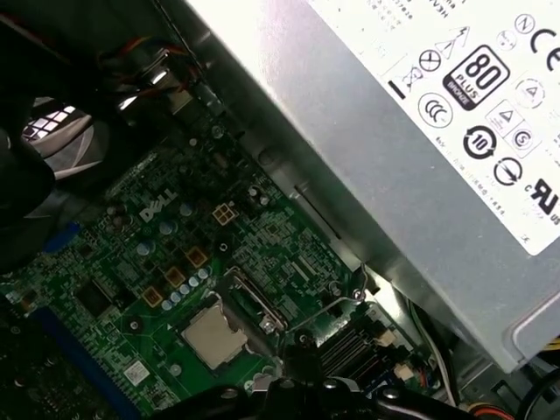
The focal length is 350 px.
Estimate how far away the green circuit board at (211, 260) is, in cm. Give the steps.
Real size: about 15.9 cm
Edges: (98, 363), (283, 196)
Size in the image = sqrt((283 - 98)^2 + (363 - 196)^2) = 249 px
Depth = focal length * real size / size in the image = 350 * 15.9 / 249 = 22.3 cm
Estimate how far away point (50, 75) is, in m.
0.103
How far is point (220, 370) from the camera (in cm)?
21.6
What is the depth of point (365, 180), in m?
0.071
